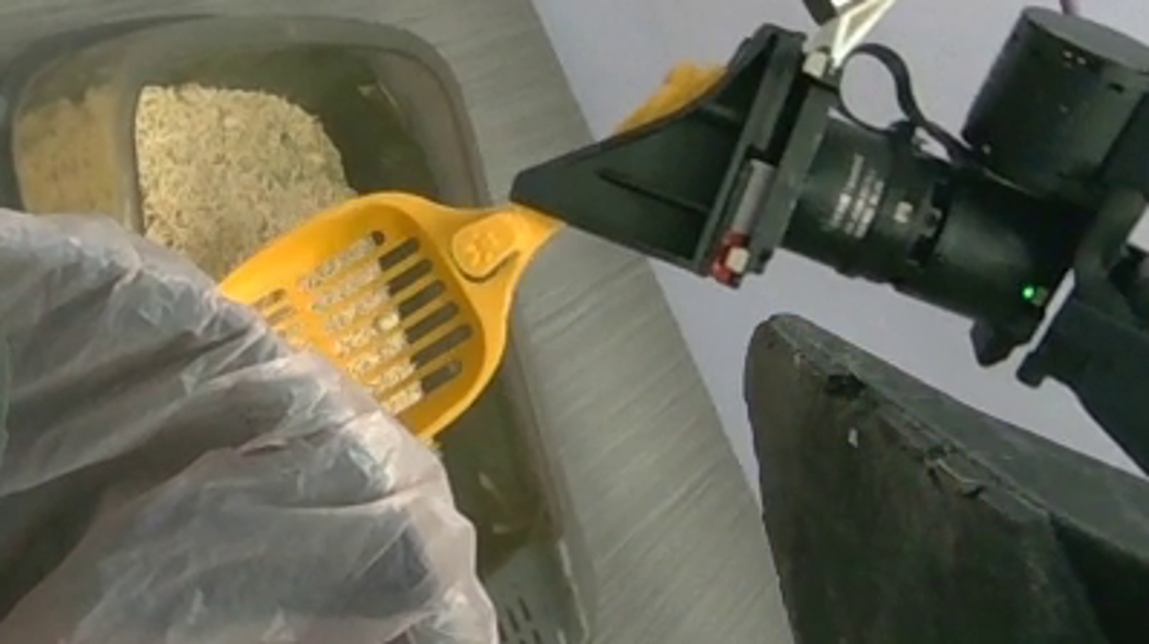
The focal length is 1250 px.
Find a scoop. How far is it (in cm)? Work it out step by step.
Position in the image: (388, 281)
Edge pixels: (326, 209), (506, 340)
Size in pixels = √((506 - 326)² + (340 - 209)²) = 223 px
True size ≈ 9.3 cm
Depth = focal length × true size / size in pixels = 1250 × 9.3 / 223 = 52.1 cm
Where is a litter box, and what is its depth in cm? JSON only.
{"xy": [353, 70], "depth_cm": 64.5}
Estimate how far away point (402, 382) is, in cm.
52.2
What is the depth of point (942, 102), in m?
0.78
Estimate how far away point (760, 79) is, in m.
0.47
